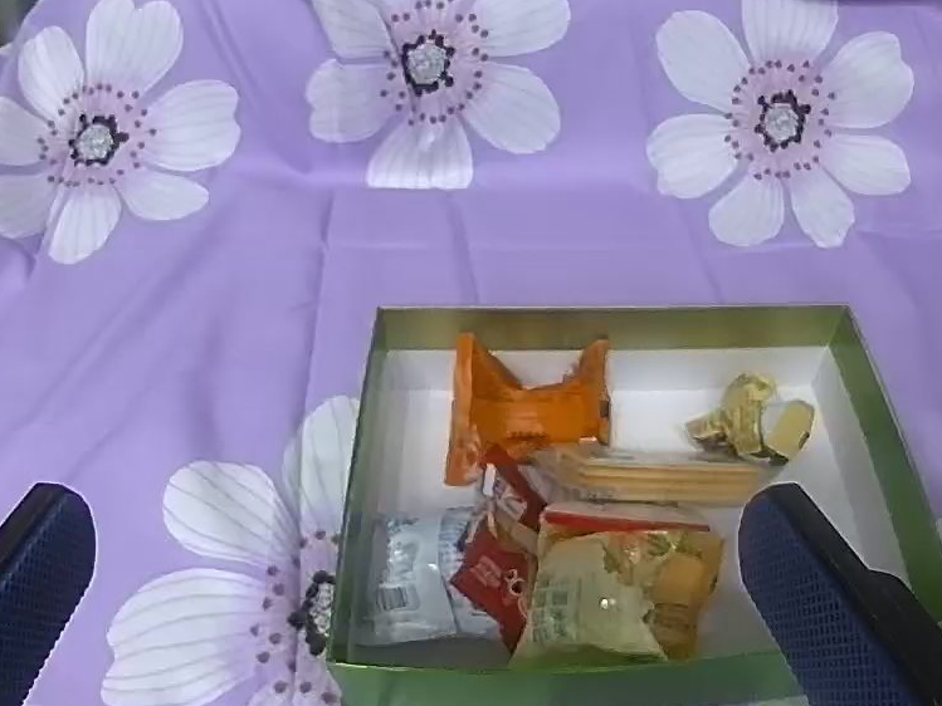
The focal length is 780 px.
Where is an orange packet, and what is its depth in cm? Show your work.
Location: (528, 411)
Edge pixels: (452, 409), (608, 415)
Size in the image = √((608 − 452)² + (415 − 409)²) = 156 px
Real size ≈ 8.1 cm
Depth = focal length × real size ÷ size in the image = 780 × 8.1 ÷ 156 = 40.5 cm
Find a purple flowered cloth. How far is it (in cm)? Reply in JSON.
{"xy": [528, 224], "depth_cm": 57.0}
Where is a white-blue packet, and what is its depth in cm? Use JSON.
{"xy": [413, 567], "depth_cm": 32.1}
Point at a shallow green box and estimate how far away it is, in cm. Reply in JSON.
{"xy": [552, 686], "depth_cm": 26.3}
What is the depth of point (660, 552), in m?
0.298
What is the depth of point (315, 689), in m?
0.314
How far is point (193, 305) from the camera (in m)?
0.499
